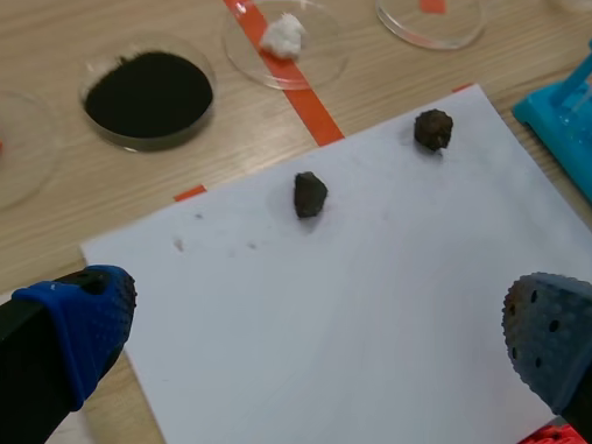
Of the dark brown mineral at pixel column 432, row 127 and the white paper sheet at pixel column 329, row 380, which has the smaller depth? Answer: The white paper sheet.
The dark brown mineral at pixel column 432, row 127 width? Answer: 0.9 inches.
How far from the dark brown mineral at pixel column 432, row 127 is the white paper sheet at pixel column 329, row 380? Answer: 7.0 inches.
